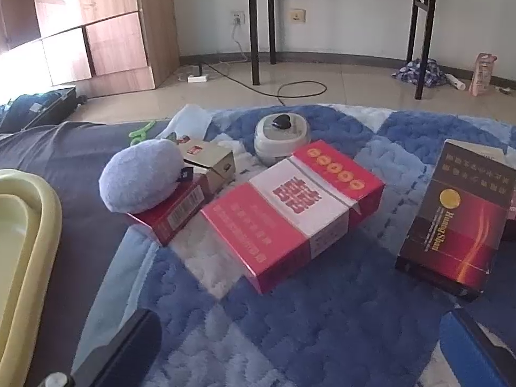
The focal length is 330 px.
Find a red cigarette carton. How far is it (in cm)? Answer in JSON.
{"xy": [295, 209], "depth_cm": 16.4}
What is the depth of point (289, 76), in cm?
156.9
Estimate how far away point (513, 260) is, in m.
0.185
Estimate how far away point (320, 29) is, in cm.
160.8
